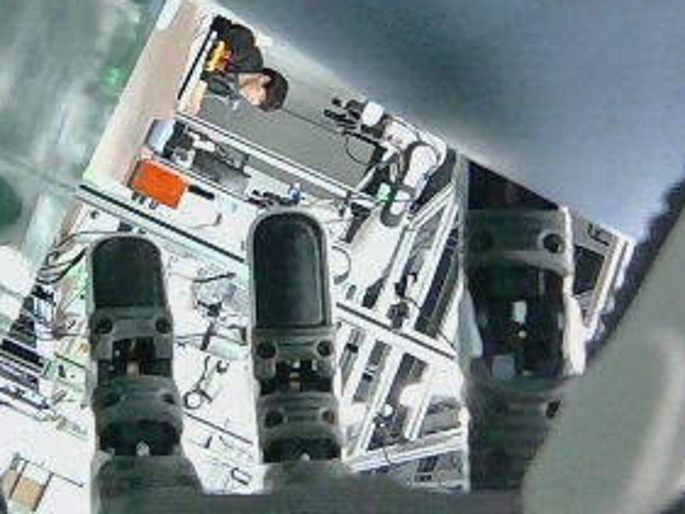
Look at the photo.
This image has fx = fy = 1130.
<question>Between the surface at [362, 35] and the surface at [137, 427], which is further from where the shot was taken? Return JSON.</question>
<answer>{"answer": "surface at [137, 427]"}</answer>
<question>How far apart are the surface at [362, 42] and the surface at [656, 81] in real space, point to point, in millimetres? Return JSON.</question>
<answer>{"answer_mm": 33}</answer>
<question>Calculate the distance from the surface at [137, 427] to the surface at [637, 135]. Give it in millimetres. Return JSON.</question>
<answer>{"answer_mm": 130}</answer>
